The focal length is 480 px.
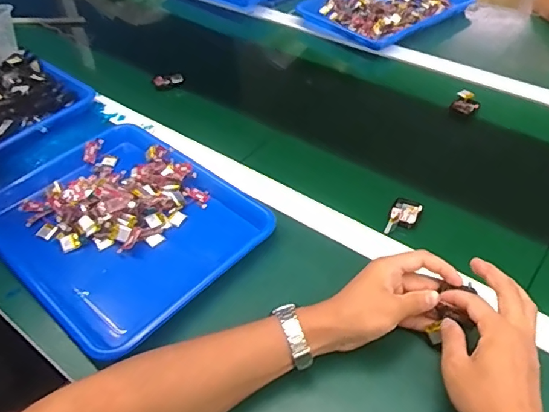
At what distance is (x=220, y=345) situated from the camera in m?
0.430

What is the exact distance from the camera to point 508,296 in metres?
0.414

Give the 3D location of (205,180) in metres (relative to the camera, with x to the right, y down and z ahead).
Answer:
(-0.092, -0.034, 0.657)

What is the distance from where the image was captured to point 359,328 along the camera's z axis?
438mm

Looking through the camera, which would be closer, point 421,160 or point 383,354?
point 383,354

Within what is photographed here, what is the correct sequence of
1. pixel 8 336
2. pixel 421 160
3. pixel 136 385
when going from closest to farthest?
pixel 136 385
pixel 8 336
pixel 421 160

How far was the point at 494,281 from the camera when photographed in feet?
1.408

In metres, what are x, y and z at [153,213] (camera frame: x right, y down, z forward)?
(-0.149, 0.009, 0.608)

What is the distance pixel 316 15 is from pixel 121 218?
0.611 metres

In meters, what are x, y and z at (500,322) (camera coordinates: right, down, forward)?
(0.185, 0.095, 0.384)

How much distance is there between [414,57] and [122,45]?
101.4cm

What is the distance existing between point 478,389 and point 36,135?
0.684 metres

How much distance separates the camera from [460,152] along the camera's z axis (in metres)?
1.359

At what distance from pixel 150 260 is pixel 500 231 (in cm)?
42.6

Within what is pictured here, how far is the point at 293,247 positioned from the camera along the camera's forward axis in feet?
1.911

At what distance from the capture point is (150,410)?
39.6 centimetres

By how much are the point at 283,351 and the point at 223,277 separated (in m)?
0.129

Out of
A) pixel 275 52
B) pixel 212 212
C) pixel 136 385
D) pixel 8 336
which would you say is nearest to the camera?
pixel 136 385

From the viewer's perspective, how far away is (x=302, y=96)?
1.519m

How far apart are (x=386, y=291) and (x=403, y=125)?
42.28 inches

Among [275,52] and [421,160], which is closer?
[275,52]

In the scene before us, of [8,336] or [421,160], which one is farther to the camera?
[421,160]

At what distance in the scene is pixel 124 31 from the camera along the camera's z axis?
1489 mm
